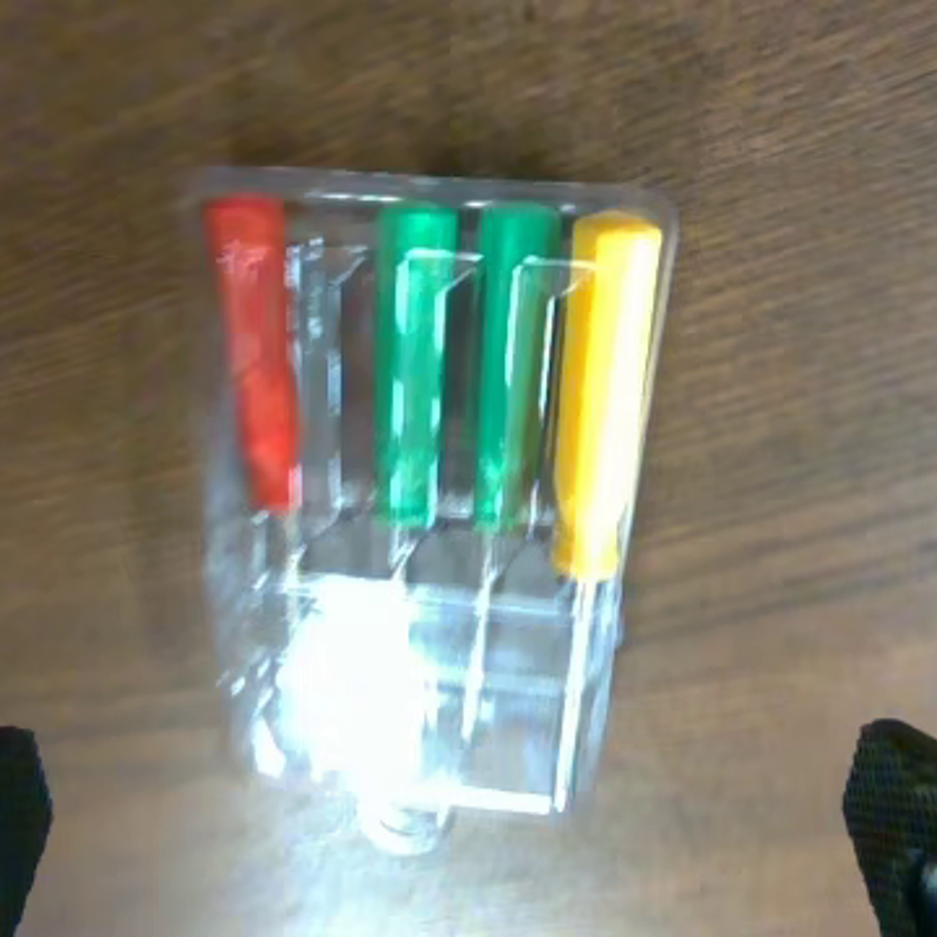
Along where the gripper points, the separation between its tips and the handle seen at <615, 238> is 4.4 centimetres.
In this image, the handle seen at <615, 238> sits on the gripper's right.
